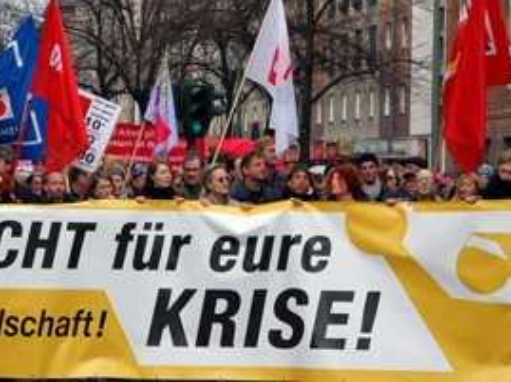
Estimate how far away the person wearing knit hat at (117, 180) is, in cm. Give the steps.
Endpoints: (113, 165), (123, 198)
Physical size ≈ 28.1 cm
Size in the image = √((123 - 113)² + (198 - 165)²) = 34 px
Focal length ≈ 1600 px
Distance from the camera = focal length × physical size / size in the image = 1600 × 28.1 / 34 = 1322.4 cm
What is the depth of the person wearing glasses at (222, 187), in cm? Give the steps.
Endpoints: (221, 163), (221, 205)
Physical size ≈ 30.0 cm
Size in the image = 205 - 163 = 42 px
Distance from the camera = focal length × physical size / size in the image = 1600 × 30.0 / 42 = 1142.9 cm
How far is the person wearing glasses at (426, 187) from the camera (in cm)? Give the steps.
Endpoints: (426, 168), (426, 201)
Physical size ≈ 26.5 cm
Size in the image = 201 - 168 = 33 px
Distance from the camera = focal length × physical size / size in the image = 1600 × 26.5 / 33 = 1284.8 cm
